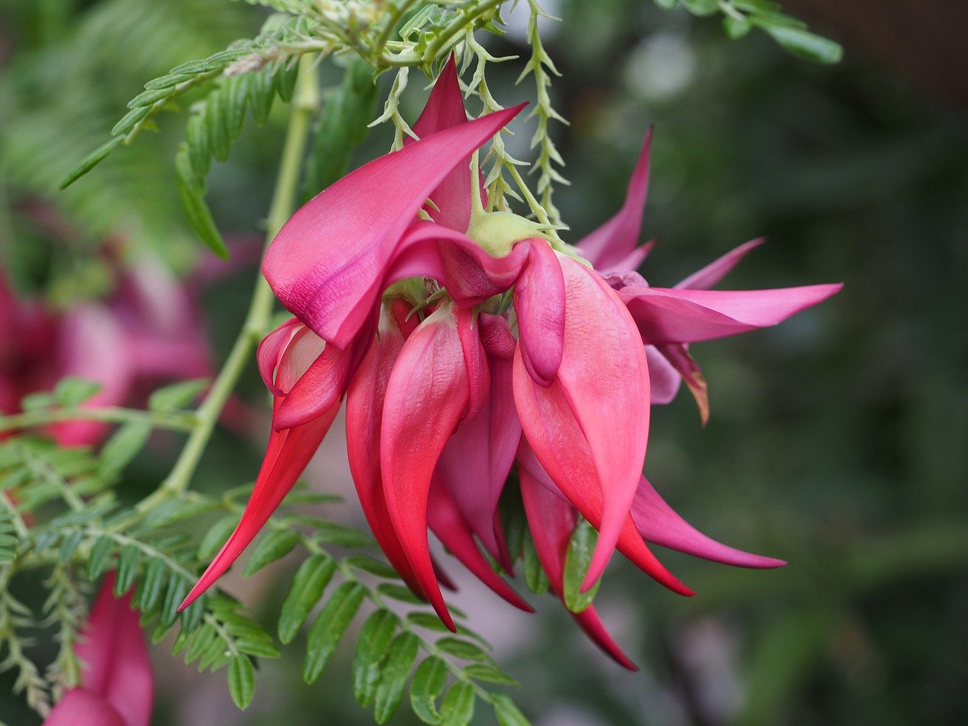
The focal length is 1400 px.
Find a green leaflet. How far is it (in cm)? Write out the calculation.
Pixel: (330, 628)
Opposite edges: (304, 680), (355, 583)
Size in pixels = sqrt((355 - 304)**2 + (680 - 583)**2) = 110 px
Actual size ~ 2.0 cm
Depth = focal length * actual size / size in pixels = 1400 * 2.0 / 110 = 25.5 cm
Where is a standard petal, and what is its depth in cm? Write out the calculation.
Pixel: (593, 401)
Opposite edges: (581, 265), (604, 569)
Size in pixels = sqrt((604 - 581)**2 + (569 - 265)**2) = 305 px
Actual size ~ 4.6 cm
Depth = focal length * actual size / size in pixels = 1400 * 4.6 / 305 = 21.1 cm
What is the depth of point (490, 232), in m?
0.224
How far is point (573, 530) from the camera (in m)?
0.240
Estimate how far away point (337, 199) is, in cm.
21.5
